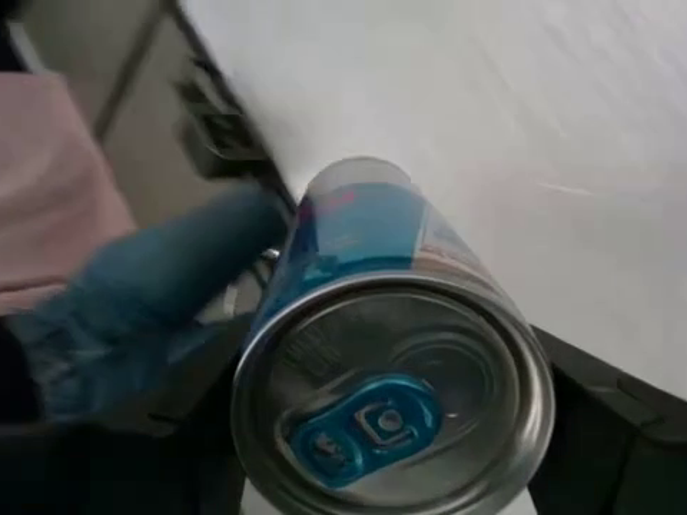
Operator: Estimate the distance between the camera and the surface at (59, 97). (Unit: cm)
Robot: Approx. 198.6 cm
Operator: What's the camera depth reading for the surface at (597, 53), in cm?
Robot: Approx. 20.9 cm
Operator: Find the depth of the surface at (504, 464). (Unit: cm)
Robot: Approx. 7.7 cm
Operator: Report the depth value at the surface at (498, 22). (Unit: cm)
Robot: Approx. 23.3 cm
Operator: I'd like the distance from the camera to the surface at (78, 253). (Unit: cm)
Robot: Approx. 178.2 cm
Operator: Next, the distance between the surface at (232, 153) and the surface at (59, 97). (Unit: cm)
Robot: Approx. 213.2 cm
